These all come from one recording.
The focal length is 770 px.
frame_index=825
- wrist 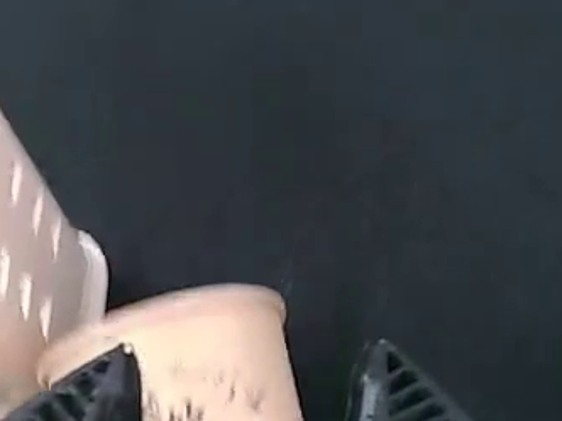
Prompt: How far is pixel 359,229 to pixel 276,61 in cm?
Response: About 7.7 cm

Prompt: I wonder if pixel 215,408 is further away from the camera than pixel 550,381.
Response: No

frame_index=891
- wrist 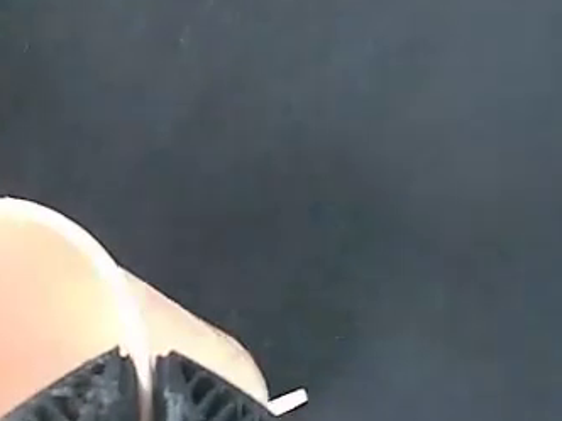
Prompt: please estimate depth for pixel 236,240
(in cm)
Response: About 24.5 cm

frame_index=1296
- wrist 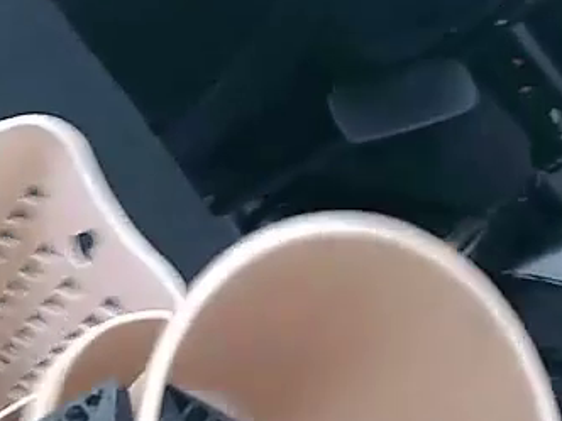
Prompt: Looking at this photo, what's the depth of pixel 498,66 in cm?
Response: About 145.7 cm

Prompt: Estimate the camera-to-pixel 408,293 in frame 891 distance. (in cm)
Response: About 25.6 cm

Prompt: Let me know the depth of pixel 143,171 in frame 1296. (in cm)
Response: About 43.8 cm

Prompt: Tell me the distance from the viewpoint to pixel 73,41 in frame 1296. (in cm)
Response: About 45.4 cm

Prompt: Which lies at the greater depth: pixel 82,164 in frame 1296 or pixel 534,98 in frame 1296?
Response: Pixel 534,98 in frame 1296

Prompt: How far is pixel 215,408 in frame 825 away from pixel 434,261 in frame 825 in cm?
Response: About 10.4 cm

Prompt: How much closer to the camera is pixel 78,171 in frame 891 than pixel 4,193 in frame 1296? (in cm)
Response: 3.6 cm

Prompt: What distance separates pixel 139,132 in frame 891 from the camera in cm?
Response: About 23.8 cm

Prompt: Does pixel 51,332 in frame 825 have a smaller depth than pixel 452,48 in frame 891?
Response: Yes

